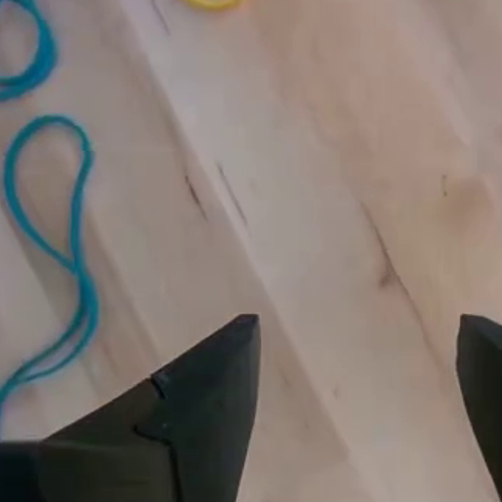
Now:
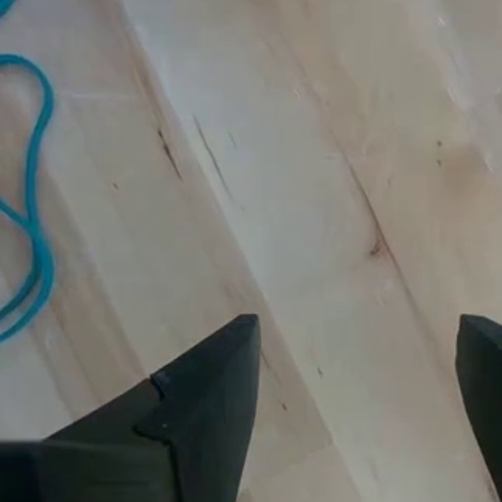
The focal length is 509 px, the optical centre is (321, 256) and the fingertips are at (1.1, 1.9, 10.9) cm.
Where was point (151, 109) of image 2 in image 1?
[177, 156]
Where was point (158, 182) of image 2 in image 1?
[186, 224]
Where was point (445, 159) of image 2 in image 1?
[450, 191]
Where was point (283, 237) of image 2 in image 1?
[300, 270]
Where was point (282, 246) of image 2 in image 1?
[299, 278]
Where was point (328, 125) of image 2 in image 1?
[339, 165]
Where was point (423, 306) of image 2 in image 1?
[431, 329]
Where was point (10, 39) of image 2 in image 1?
[53, 101]
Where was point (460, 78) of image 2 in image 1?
[463, 113]
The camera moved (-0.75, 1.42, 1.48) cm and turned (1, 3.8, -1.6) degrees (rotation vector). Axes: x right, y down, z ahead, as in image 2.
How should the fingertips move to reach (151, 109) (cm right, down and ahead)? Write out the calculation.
Match in image 1: (177, 156)
Lens distortion: small
With the camera's turn undone = (177, 156) rotated by (-1, -3.8, 1.6) degrees = (143, 159)
Parallax in y = 159 - 109 = 50 px
Pixels from centre = 159 - 256 = -97 px
Depth = (focal length * move down - pixels from centre * move ahead) / parallax = (509 * 1.42 - (-97) * 1.48) / 50 = (722.78 - (-143.56)) / 50 = 866.34 / 50 = 17.3 cm
Right of the camera = (x - centre x) * depth / focal length = (151 - 321) * 17.3 / 509 = -5.8 cm
Down from the camera = (y - centre y) * depth / focal length = (109 - 256) * 17.3 / 509 = -5.0 cm
Offset = (right, down, depth) - fingertips = (-5.8, -5.0, 17.3) - (1.1, 1.9, 10.9) = (-6.9, -6.9, 6.4) cm
Is that point where the fingertips would close? no
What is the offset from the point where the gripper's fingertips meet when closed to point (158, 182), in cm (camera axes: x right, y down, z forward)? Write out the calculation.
Match in image 1: (186, 224)
Lens distortion: small
With the camera's turn undone = (186, 224) rotated by (-1, -3.8, 1.6) degrees = (150, 228)
Parallax in y = 228 - 182 = 46 px
Pixels from centre = 228 - 256 = -28 px
Depth = (focal length * move down - pixels from centre * move ahead) / parallax = (509 * 1.42 - (-28) * 1.48) / 46 = (722.78 - (-41.44)) / 46 = 764.22 / 46 = 16.6 cm
Right of the camera = (x - centre x) * depth / focal length = (158 - 321) * 16.6 / 509 = -5.3 cm
Down from the camera = (y - centre y) * depth / focal length = (182 - 256) * 16.6 / 509 = -2.4 cm
Offset = (right, down, depth) - fingertips = (-5.3, -2.4, 16.6) - (1.1, 1.9, 10.9) = (-6.4, -4.3, 5.7) cm
Is that point where the fingertips would close? no
